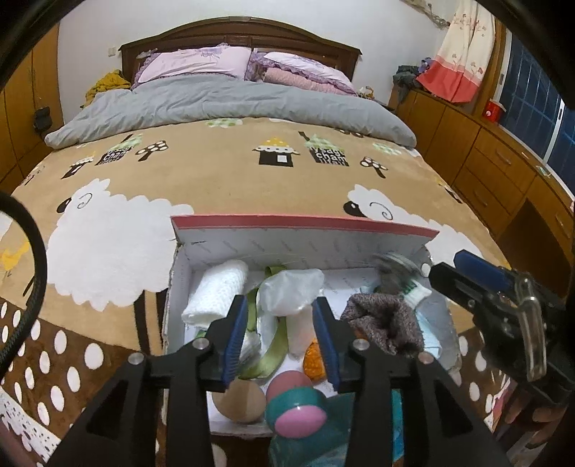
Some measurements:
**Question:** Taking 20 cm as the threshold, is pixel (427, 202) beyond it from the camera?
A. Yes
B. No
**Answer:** A.

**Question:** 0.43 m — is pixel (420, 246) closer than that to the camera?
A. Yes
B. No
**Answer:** A.

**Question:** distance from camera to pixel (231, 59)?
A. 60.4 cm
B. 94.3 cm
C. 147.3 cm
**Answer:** B.

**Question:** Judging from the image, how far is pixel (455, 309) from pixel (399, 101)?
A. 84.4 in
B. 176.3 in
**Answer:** A.

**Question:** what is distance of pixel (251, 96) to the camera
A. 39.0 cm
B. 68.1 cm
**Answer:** B.

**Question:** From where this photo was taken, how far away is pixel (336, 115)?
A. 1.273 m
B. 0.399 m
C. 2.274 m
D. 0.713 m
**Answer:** D.

